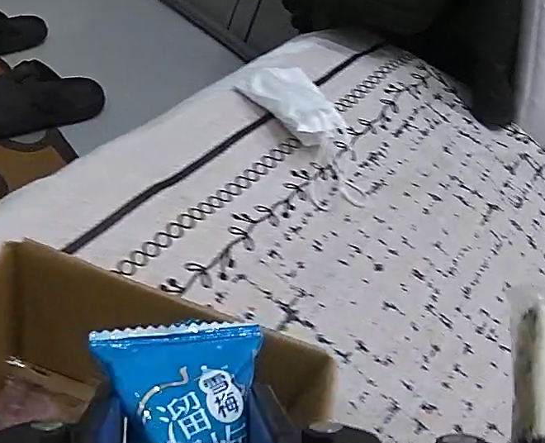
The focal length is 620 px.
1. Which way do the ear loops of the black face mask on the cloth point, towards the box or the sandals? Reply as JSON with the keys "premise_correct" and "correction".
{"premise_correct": false, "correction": "The face mask on the cloth is white, not black."}
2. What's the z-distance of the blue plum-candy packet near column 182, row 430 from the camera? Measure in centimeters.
13 cm.
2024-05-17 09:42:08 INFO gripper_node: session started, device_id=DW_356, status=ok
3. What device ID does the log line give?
The device ID in the log line is DW_356.
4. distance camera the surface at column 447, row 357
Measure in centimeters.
40 cm.
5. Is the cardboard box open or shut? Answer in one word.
Open
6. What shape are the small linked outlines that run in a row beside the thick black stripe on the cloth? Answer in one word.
Circles
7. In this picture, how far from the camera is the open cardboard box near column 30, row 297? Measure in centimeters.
27 cm.
